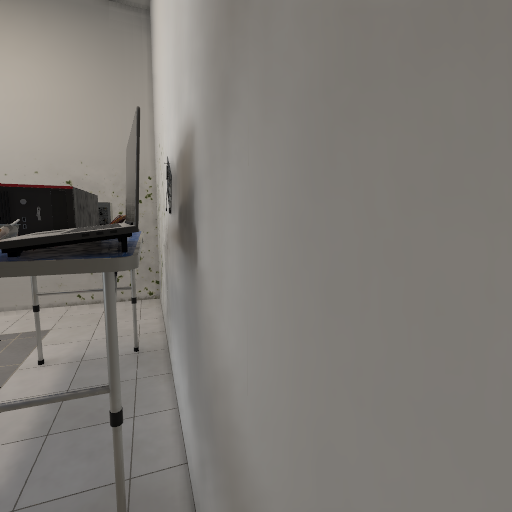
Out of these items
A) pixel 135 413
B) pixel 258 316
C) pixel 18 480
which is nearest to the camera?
pixel 258 316

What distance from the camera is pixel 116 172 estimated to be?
258.3 centimetres

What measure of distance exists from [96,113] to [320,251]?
2947mm

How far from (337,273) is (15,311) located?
3076 mm

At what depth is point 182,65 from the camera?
70.9cm

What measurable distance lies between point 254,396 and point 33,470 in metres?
1.056

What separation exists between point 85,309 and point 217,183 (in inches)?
100.93

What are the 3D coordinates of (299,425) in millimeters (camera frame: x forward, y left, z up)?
(205, -31, -119)

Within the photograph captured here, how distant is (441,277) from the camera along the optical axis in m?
0.102

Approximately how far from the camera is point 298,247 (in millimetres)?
197

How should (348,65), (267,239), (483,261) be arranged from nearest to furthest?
(483,261), (348,65), (267,239)

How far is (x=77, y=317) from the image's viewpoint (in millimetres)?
2289

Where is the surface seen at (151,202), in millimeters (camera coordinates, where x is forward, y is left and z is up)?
(2712, 968, 495)

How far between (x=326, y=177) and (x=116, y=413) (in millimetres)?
758

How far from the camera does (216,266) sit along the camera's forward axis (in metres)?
0.437

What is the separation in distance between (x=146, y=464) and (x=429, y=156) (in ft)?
3.794

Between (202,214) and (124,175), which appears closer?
(202,214)

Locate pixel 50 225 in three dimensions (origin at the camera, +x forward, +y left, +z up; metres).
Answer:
(0.915, 0.642, 0.095)

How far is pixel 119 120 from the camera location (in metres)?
2.542

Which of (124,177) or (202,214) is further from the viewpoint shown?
(124,177)

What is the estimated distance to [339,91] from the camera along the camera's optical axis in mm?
150

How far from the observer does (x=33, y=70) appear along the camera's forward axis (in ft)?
7.535
